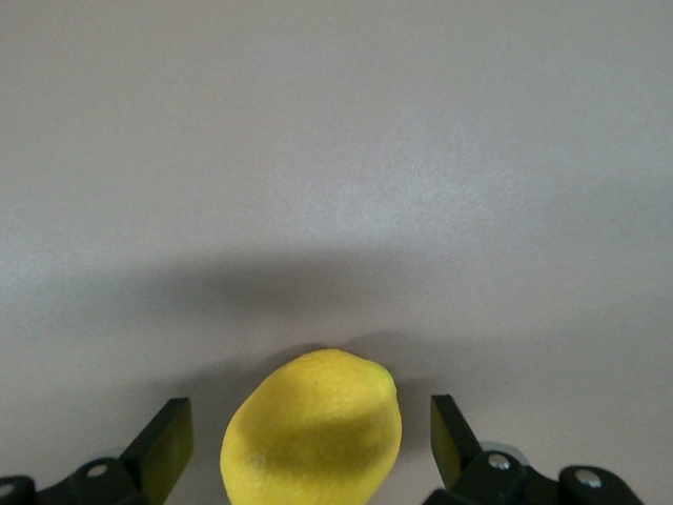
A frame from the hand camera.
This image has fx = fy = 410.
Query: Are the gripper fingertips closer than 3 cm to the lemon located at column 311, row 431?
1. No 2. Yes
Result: 2.
